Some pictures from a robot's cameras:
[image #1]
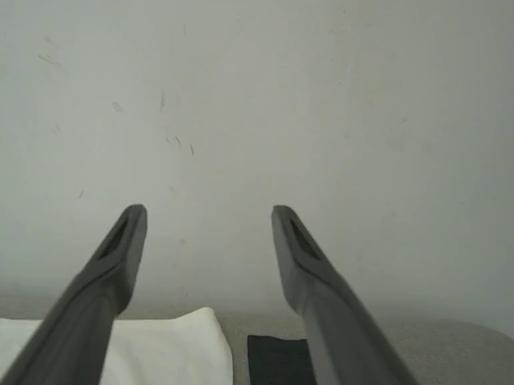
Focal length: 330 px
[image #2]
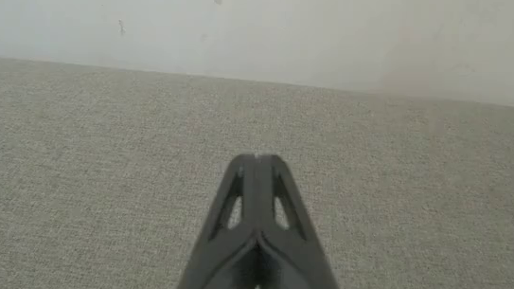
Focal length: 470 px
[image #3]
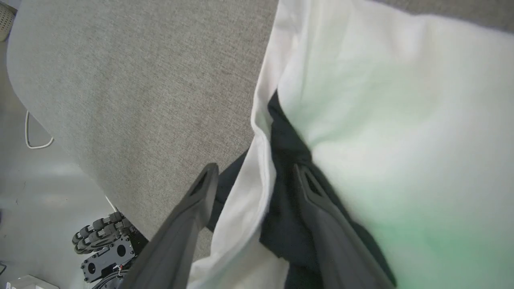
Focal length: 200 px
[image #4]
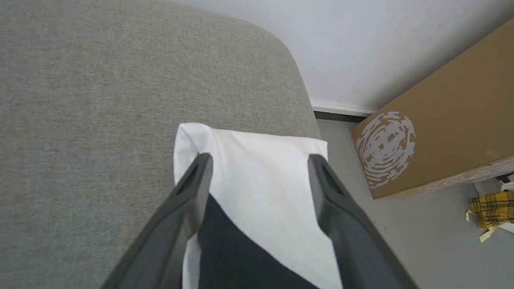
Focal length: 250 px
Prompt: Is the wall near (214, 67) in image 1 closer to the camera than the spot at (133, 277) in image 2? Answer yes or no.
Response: No.

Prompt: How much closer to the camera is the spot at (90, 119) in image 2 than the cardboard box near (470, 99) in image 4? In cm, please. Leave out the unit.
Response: 14.4

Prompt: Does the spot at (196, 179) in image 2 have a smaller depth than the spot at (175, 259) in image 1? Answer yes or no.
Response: Yes.

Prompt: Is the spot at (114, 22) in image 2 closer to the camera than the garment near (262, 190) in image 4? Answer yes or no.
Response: No.

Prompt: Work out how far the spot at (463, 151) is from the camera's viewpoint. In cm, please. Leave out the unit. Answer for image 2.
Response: 38.0

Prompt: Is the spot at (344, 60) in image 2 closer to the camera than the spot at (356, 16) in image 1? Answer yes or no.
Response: No.

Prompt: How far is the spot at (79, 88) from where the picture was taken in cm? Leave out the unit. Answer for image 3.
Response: 19.7

